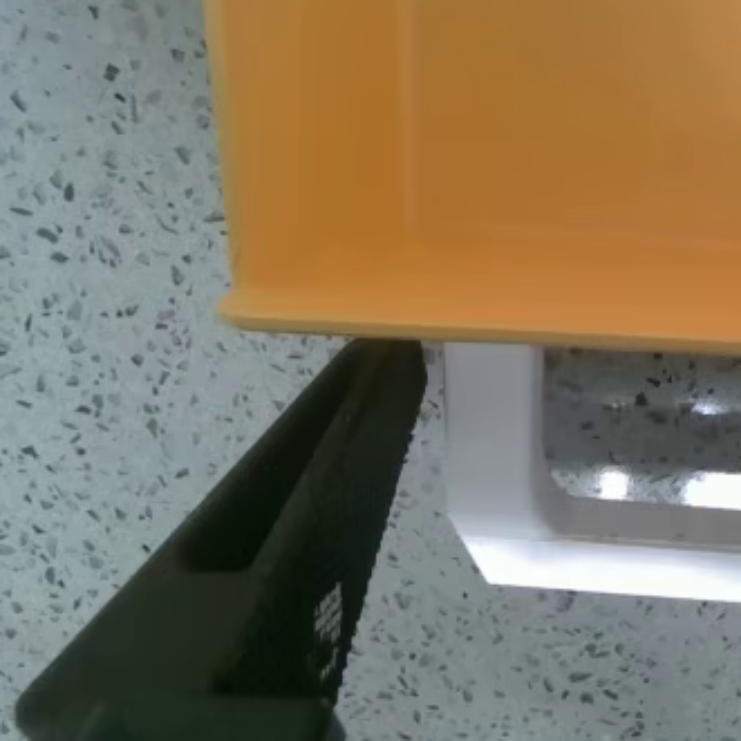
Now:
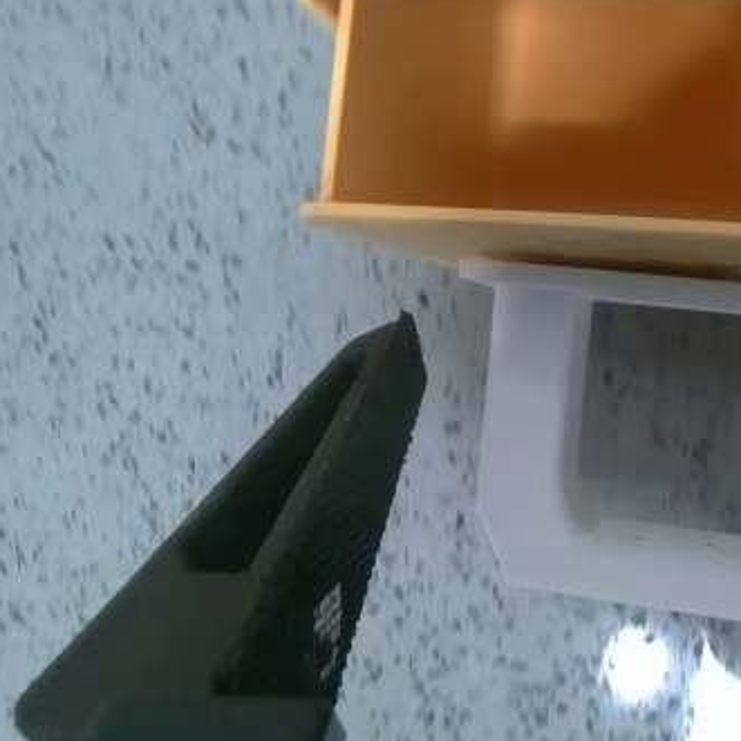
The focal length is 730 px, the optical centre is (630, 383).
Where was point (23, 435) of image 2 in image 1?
out of view
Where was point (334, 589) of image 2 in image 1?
on the gripper
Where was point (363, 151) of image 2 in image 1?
moved
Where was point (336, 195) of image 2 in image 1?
moved
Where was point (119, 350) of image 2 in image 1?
out of view
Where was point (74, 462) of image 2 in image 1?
out of view
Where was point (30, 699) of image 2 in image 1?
on the gripper
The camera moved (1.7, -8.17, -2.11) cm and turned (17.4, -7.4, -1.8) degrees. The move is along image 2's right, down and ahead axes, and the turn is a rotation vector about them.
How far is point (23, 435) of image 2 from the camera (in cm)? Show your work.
Same point in image 1: out of view, so can't triangulate
Depth by eye ≈ 19.1 cm
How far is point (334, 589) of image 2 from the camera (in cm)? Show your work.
Same point in image 1: it moves with the camera, so can't triangulate
Depth by eye ≈ 9.4 cm
